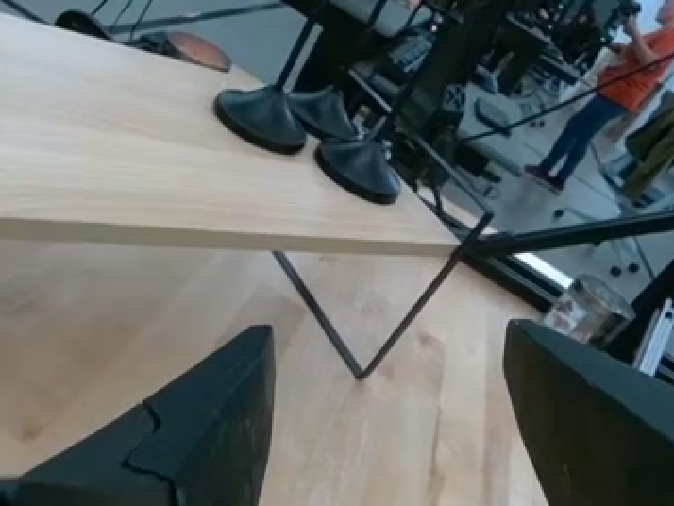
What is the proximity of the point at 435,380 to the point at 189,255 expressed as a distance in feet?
0.800

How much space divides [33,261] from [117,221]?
0.199 meters

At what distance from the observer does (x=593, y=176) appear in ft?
14.494

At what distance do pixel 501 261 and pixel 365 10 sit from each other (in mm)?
547

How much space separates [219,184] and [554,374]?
267 millimetres

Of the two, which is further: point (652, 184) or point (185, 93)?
point (652, 184)

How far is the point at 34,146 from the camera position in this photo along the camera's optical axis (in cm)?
27.2

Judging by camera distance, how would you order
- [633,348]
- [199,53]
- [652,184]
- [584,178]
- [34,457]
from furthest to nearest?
[584,178] > [652,184] > [633,348] > [199,53] > [34,457]

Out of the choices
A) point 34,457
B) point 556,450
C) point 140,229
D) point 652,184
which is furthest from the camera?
point 652,184

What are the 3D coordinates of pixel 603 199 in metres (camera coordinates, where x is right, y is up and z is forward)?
(1.883, 0.382, 4.331)

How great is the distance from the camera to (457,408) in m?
0.539

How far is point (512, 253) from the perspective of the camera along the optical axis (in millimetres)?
785

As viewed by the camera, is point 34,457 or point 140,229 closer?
point 140,229

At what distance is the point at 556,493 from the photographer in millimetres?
89

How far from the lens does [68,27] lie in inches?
27.30

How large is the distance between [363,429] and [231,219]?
0.224 meters

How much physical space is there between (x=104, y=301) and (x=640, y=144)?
4.023 metres

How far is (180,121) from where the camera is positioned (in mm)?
365

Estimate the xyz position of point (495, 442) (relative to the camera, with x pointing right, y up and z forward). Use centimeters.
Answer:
(13.6, -16.3, 53.0)

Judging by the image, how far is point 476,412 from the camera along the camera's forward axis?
0.549 metres

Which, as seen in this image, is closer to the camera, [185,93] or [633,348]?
[185,93]

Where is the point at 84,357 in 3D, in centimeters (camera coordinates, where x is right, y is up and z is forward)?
(-15.8, -6.5, 38.1)

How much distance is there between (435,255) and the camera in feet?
1.388
